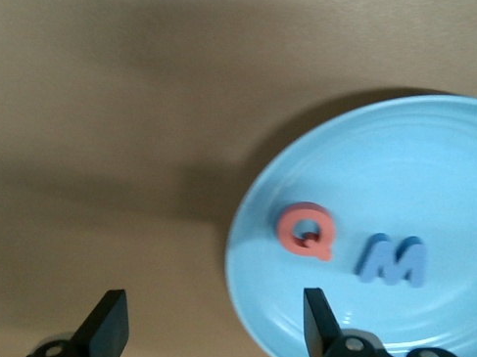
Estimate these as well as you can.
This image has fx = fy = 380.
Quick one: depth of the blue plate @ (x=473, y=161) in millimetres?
198mm or so.
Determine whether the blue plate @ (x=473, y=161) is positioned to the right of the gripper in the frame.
Yes.
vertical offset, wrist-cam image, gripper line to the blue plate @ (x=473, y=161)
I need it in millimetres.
Should be 55mm up.
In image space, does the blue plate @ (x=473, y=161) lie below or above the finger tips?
The blue plate @ (x=473, y=161) appears above the finger tips in the camera image.
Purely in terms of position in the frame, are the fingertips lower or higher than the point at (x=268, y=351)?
The fingertips are higher in the frame.
